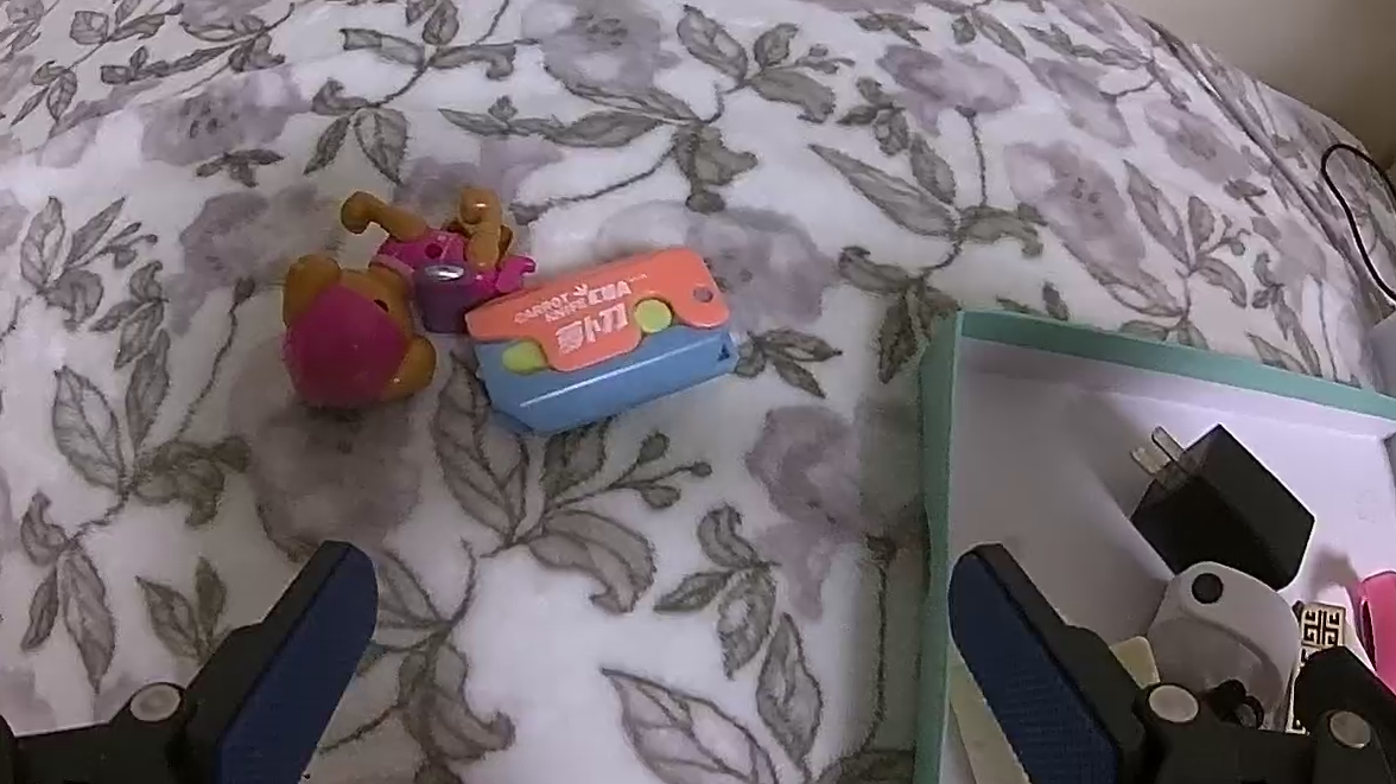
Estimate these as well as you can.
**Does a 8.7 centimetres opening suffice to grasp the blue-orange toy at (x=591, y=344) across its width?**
Yes.

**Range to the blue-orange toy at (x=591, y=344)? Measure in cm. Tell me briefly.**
Somewhere near 19 centimetres.

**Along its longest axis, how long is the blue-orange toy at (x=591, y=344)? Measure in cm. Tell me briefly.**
Maybe 7 centimetres.

